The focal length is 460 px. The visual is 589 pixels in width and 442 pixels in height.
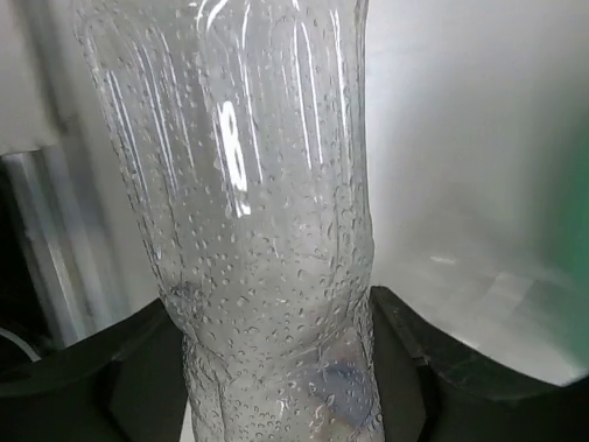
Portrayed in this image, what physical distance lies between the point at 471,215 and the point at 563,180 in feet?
0.171

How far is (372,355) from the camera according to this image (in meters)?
0.128

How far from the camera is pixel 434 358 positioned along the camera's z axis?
8.3 centimetres

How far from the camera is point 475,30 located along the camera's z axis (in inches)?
9.23

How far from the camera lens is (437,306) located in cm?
27.9

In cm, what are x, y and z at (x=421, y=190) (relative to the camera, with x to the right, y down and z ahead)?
(7.1, -1.7, 25.6)

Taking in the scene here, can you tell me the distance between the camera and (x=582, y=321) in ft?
0.762

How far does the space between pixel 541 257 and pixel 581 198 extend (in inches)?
1.82

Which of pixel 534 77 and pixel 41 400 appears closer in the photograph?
pixel 41 400

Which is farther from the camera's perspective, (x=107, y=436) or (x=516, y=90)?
(x=516, y=90)

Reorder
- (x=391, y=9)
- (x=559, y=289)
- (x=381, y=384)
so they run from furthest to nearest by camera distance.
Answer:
(x=559, y=289) → (x=391, y=9) → (x=381, y=384)

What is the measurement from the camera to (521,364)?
30.3 centimetres

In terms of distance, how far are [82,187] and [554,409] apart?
0.765 ft

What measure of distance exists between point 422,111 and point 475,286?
11.3 cm

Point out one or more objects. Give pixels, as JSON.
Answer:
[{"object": "unlabelled clear bottle", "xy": [263, 226]}]

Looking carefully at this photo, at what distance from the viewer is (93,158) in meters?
0.228

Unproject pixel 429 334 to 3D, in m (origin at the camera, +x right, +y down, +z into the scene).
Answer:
(0.029, 0.025, 0.097)

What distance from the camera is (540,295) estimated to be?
26.9 cm
